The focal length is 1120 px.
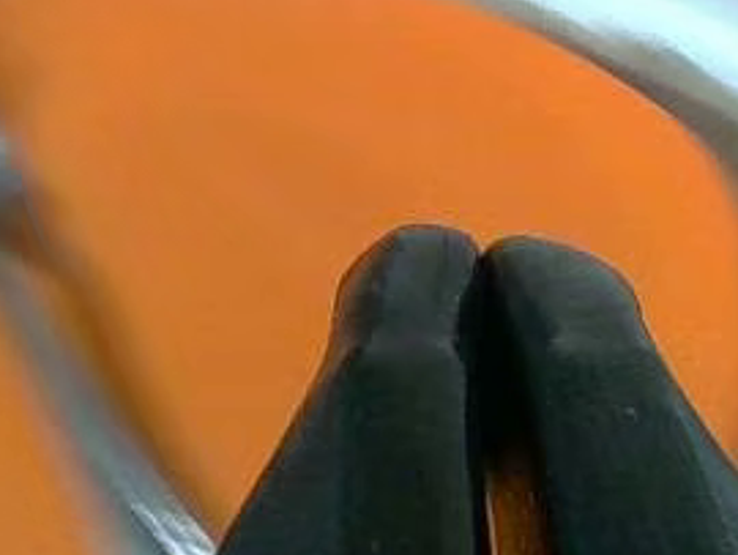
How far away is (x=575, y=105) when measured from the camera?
22.2 cm

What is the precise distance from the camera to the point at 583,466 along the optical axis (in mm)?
67

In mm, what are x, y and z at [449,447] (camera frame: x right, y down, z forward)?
(5, 10, 69)

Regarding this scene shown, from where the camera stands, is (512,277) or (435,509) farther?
(512,277)

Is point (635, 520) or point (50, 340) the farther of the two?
point (50, 340)

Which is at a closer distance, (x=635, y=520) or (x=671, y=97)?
(x=635, y=520)

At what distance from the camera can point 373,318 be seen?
0.084 m

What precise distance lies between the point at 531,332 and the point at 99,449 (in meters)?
0.137

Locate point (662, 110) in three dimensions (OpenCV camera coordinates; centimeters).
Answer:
(5.9, -3.4, 22.0)

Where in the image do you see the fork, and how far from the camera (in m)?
(34, 304), 0.228 m

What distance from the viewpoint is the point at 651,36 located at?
23.2 cm

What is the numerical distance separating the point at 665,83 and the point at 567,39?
1.08 inches

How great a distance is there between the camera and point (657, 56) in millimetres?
229

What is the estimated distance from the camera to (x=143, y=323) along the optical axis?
217mm

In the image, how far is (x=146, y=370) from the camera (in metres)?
0.210

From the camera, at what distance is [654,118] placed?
0.215 m

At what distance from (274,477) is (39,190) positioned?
0.193 m

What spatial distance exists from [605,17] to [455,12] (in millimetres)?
33
